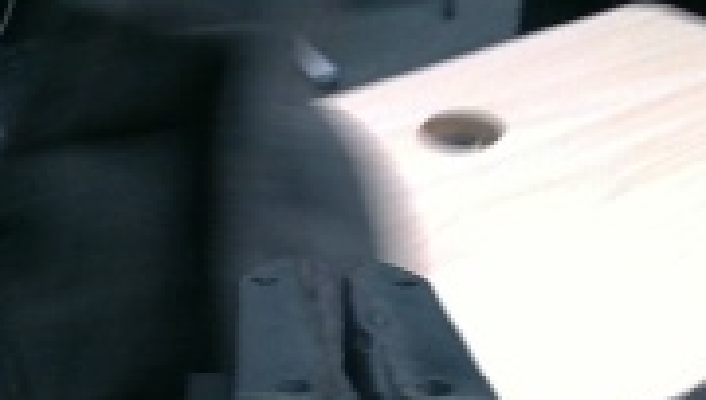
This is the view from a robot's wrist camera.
[request] Which has the larger distance to the camera, the point at (680, 233) or the point at (539, 366)?
[reply] point at (680, 233)
[request] Depth order question: does the point at (578, 311) come after the point at (158, 162) going away from the camera?
[reply] Yes.
[request] At what distance from the camera does the point at (535, 280) appear? Use centimetres. Number only.
[reply] 42.8
[request] Is the point at (96, 190) at less than 30cm from the camera?
[reply] Yes.
[request] Report the point-to-point distance between the point at (96, 190) and the point at (578, 311). Use centimetres. Number only.
[reply] 28.5
[request] Where along the depth axis is the point at (535, 178), counting from the camera? Use centimetres. Number only.
[reply] 50.8
